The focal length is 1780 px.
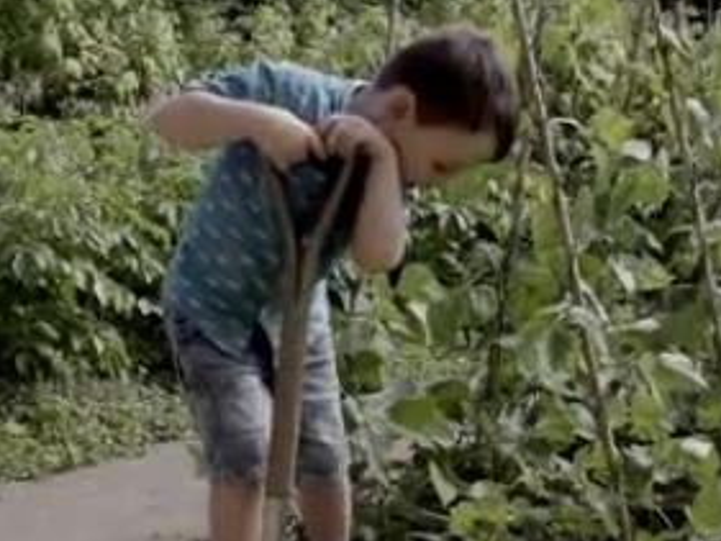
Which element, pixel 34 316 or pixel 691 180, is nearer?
pixel 691 180

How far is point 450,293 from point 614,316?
368 mm

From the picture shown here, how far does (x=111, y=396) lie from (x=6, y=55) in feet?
13.6

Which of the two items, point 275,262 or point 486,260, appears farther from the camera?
point 486,260

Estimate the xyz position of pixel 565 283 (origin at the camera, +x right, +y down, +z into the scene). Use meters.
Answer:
(0.41, 0.03, 3.52)

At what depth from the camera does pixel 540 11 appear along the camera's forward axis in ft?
12.6

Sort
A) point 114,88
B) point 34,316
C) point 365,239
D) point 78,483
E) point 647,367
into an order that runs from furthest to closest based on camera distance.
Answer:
point 114,88, point 34,316, point 78,483, point 647,367, point 365,239

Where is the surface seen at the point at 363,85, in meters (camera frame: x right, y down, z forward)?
(0.00, -0.32, 3.08)

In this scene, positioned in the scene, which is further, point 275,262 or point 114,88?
point 114,88

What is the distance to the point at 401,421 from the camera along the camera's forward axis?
337 centimetres

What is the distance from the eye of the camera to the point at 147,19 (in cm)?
912

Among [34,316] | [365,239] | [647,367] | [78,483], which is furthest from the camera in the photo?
[34,316]

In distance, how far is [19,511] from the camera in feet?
14.3

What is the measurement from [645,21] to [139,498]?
172 cm

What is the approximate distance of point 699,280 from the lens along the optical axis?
3697mm

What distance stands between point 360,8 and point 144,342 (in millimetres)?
6205

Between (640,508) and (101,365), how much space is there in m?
2.54

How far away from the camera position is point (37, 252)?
540 cm

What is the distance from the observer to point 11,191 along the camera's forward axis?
18.5 feet

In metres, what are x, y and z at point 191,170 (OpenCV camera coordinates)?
(-0.62, -0.36, 6.47)

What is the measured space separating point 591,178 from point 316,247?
1769 millimetres

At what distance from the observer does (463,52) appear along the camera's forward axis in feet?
9.29

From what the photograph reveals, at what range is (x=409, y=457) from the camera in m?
3.97
